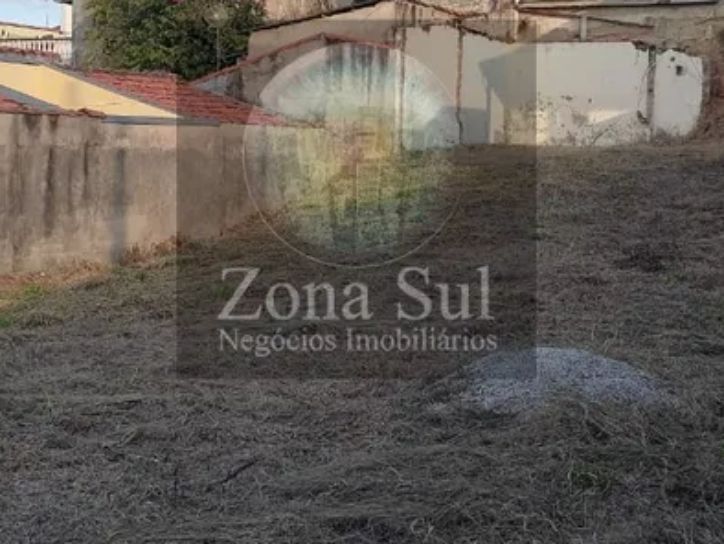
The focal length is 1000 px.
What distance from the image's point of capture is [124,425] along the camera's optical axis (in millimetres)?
5241

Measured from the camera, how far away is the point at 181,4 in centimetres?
2012

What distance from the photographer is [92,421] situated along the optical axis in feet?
17.5

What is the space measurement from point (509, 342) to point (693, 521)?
304 centimetres

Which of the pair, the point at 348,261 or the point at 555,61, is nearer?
the point at 348,261

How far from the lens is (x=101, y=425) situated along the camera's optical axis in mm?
5264

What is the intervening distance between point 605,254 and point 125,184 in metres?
5.29

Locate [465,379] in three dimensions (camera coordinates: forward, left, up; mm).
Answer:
(5806, -596, -608)

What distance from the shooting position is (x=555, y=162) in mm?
13161

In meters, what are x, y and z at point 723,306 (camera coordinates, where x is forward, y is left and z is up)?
(7.29, -2.61, -0.24)

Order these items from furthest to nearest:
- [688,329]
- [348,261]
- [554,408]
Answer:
[348,261] > [688,329] > [554,408]

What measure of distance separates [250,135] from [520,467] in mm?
9383

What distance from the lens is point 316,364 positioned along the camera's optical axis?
6568mm

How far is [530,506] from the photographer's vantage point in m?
3.92

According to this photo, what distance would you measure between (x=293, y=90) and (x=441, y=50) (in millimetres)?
2840

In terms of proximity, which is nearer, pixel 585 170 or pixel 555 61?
pixel 585 170

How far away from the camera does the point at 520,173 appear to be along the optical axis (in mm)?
12609

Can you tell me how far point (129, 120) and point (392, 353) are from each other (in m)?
5.65

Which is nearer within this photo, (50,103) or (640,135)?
(50,103)

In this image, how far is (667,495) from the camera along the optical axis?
3.97 meters

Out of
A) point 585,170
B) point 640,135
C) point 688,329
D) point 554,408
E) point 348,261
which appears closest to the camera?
point 554,408

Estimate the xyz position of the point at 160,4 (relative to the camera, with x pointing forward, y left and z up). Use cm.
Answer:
(2016, 413, 550)

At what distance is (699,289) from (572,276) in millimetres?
1080
